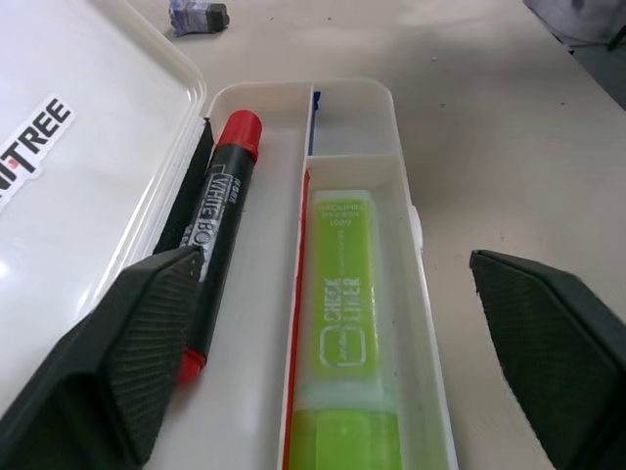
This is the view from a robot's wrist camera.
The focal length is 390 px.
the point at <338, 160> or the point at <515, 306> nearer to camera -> In the comparison between the point at <338, 160> and the point at <515, 306>, the closer to the camera is the point at <515, 306>.
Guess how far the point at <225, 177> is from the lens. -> Measured from the camera, the point at <225, 177> is 5.7 inches away.
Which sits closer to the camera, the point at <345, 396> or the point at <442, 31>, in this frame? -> Between the point at <345, 396> and the point at <442, 31>, the one that comes first in depth is the point at <345, 396>.
